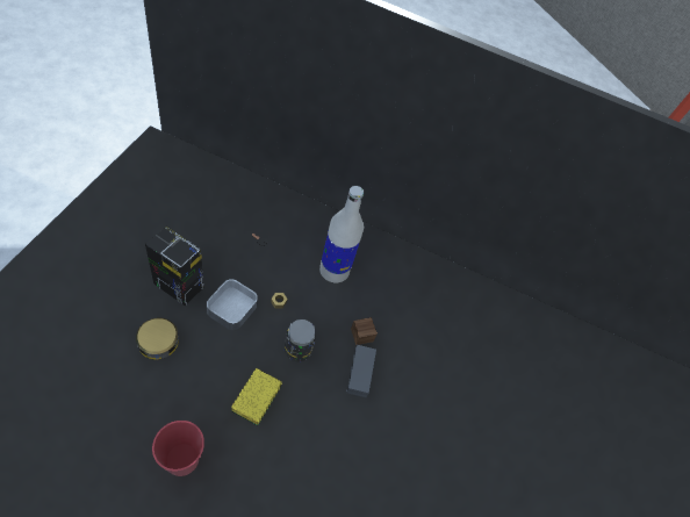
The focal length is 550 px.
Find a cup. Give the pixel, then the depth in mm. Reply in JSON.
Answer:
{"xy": [178, 447], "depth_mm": 1085}

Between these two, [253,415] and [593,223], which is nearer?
[253,415]

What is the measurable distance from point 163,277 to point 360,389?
49.6 cm

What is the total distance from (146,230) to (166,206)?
3.46 inches

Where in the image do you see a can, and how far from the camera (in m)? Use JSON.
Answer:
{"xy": [157, 338], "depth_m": 1.170}

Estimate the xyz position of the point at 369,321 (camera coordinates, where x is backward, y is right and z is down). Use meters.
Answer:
(-1.269, 0.057, 0.144)

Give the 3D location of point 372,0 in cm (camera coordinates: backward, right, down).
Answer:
(-108.3, 5.4, -50.9)

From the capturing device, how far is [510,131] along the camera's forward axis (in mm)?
1167

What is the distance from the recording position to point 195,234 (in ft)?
4.509

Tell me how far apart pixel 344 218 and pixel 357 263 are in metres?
0.241

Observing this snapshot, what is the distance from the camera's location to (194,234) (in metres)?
1.374

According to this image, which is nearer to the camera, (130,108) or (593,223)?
(593,223)

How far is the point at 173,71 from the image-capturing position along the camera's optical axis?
144.0 cm

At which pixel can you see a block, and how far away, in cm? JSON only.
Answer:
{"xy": [364, 331], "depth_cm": 125.1}

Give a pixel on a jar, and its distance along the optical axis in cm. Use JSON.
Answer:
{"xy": [300, 340], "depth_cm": 115.6}

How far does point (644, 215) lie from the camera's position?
1.186m

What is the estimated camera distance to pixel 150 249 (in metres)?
1.149

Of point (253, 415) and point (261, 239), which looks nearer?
point (253, 415)

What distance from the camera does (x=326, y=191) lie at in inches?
60.83

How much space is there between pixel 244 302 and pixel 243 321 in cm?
5.4

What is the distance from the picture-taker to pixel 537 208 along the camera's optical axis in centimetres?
129.0
